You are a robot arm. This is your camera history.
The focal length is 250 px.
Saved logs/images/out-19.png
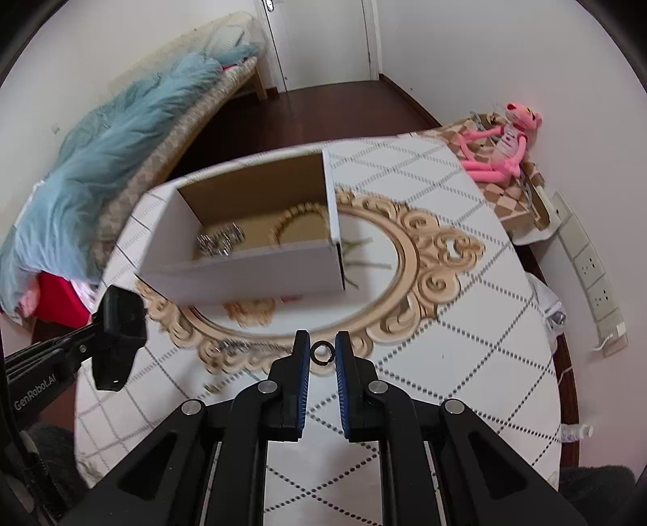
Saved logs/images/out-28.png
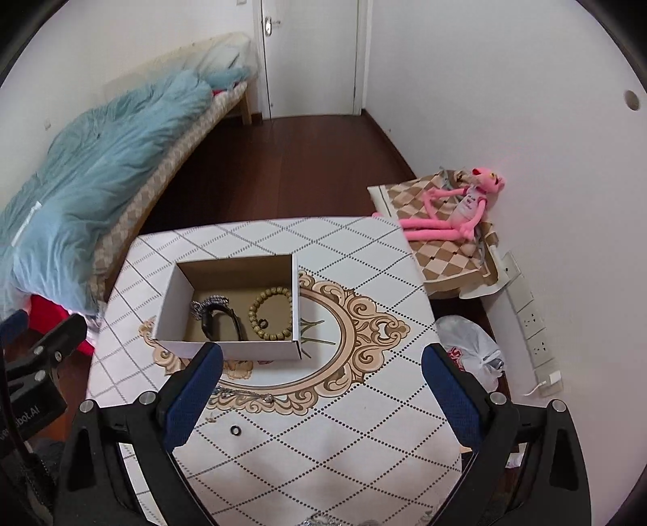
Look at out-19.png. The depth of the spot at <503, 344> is 17.1 centimeters.
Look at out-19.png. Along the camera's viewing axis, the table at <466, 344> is 17.9 centimeters out.
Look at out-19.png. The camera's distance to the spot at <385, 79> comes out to 164.0 centimeters.
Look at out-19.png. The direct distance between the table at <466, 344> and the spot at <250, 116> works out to 206.1 centimeters.
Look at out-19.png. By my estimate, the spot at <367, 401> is 7.0 centimeters from the camera.
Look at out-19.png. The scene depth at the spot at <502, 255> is 21.5 centimeters.
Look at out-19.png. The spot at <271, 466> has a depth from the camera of 15.0 centimeters.
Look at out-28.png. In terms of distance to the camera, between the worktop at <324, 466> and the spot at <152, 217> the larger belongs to the spot at <152, 217>.
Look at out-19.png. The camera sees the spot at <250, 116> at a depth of 161.7 centimeters.
